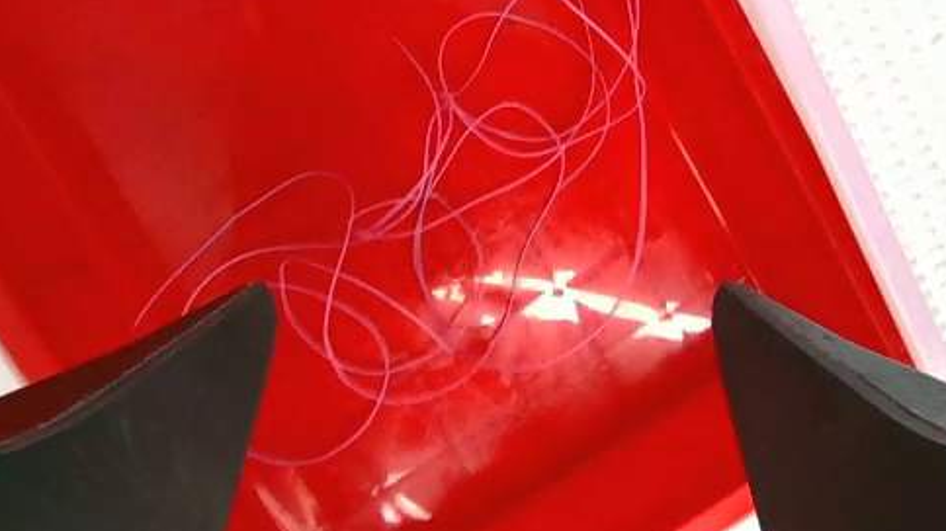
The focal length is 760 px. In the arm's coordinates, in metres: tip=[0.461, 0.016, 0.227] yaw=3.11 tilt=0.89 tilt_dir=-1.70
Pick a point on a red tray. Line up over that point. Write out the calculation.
Red tray: pixel (106, 63)
Where the gripper would land: (409, 257)
Offset right in the picture ≈ -0.135 m
Offset up in the picture ≈ 0.087 m
Picture right, in the arm's axes = (cos(yaw), sin(yaw)) = (cos(3.11), sin(3.11)) = (-1.000, 0.032)
Picture up, in the arm's axes = (-sin(yaw), cos(yaw)) = (-0.032, -1.000)
Move = offset right × picture right + offset up × picture up = -0.135 × (-1.000, 0.032) + 0.087 × (-0.032, -1.000) = (0.132, -0.091) m
Target = tip + move = (0.461, 0.016) + (0.132, -0.091) = (0.593, -0.075) m
Distance to move = √(0.132² + (-0.091)²) = 0.160 m
Lined up before the move (within 0.02 m)? 0.160 ≥ 0.02, so no
